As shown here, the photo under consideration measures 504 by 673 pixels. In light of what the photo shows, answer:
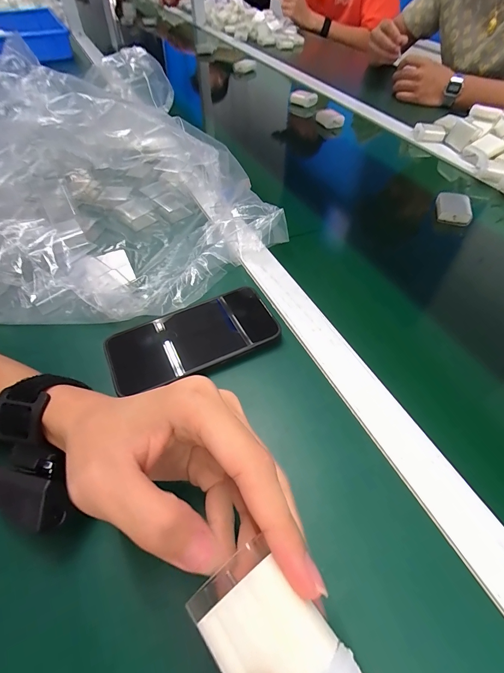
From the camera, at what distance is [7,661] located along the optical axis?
19.4cm

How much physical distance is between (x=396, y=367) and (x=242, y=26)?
4.402 ft

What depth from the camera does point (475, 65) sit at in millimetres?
808

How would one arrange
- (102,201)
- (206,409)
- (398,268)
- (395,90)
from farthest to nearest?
(398,268) > (395,90) > (102,201) > (206,409)

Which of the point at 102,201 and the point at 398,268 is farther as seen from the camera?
the point at 398,268

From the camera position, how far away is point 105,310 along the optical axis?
13.46 inches

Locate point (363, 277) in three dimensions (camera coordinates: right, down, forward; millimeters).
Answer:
(426, -222, 1263)

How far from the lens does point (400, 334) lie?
1355mm

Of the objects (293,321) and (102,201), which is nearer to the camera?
(293,321)

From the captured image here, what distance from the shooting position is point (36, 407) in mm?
205

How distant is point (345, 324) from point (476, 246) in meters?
1.153

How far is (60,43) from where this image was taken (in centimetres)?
95.6

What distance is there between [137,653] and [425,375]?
1.394 meters

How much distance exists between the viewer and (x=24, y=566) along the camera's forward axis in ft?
0.723

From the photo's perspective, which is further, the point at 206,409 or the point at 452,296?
the point at 452,296

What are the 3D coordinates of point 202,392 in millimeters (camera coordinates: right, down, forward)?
(-24, 27, 160)

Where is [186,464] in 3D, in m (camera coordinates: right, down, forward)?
(-0.039, 0.077, 0.199)

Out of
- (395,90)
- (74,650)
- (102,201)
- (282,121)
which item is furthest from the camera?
(282,121)

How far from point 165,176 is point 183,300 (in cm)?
24.9

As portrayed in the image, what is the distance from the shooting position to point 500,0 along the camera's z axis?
0.740 m

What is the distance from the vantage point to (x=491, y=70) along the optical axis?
2.572 feet

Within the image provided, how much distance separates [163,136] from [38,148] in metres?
0.177

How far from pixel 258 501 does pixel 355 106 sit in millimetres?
1016
